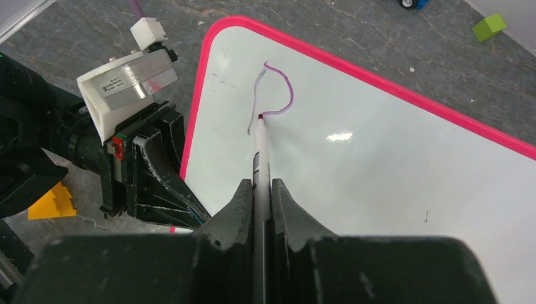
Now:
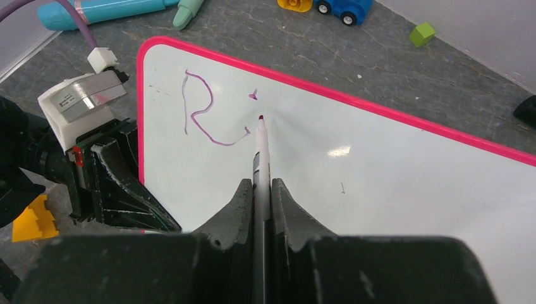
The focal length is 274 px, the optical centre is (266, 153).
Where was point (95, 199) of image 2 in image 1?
[129, 193]
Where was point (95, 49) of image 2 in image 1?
[142, 19]
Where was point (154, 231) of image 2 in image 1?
[188, 229]
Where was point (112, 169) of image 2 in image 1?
[154, 164]
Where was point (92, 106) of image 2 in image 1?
[144, 94]
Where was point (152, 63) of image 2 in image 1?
[222, 48]
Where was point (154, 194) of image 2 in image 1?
[195, 192]
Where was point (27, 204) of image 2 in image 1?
[49, 188]
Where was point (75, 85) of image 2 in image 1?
[126, 69]
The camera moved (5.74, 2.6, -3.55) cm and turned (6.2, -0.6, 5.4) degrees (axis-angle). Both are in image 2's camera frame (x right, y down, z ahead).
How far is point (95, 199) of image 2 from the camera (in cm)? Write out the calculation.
In image 1: (129, 193)
Lens distortion: small
Corrected for the turn = (129, 193) rotated by (-6.2, 0.6, -5.4) degrees = (135, 237)
Shift in x = 135 − 95 = 40 px
Pixels from centre = 135 − 266 = -131 px
Depth = (focal length × move right − pixels from centre × move ahead) / shift = (274 × 5.74 − (-131) × (-3.55)) / 40 = (1572.76 − 465.05) / 40 = 1107.71 / 40 = 27.7 cm
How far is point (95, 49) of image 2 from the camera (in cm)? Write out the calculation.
In image 1: (142, 19)
Lens distortion: small
Corrected for the turn = (142, 19) rotated by (-6.2, 0.6, -5.4) degrees = (141, 66)
Shift in x = 141 − 95 = 46 px
Pixels from centre = 141 − 266 = -125 px
Depth = (focal length × move right − pixels from centre × move ahead) / shift = (274 × 5.74 − (-125) × (-3.55)) / 46 = (1572.76 − 443.75) / 46 = 1129.01 / 46 = 24.5 cm
